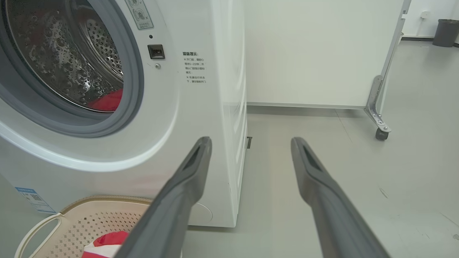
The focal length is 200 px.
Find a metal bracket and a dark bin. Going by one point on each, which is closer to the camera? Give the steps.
Metal bracket: at (370, 110), depth ≈ 97.8 cm
Dark bin: at (448, 28), depth ≈ 260.6 cm
Comparison: 97.8 < 260.6
Answer: metal bracket
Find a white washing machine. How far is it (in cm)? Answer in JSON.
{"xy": [95, 25], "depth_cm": 63.6}
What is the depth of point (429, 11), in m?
2.784
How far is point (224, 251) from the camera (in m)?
0.527
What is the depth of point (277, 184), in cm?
71.4
